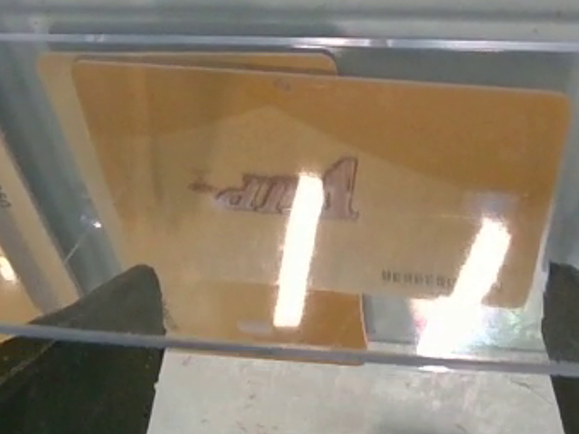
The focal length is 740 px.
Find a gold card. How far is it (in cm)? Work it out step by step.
Pixel: (410, 166)
Edges: (103, 179), (548, 211)
Size in pixels = sqrt((548 - 103)**2 + (211 - 179)**2) = 446 px
True size ~ 8.7 cm
Depth = focal length * true size / size in pixels = 740 * 8.7 / 446 = 14.4 cm
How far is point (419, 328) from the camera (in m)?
0.165
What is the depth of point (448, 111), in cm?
12.8
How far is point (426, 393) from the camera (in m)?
0.191
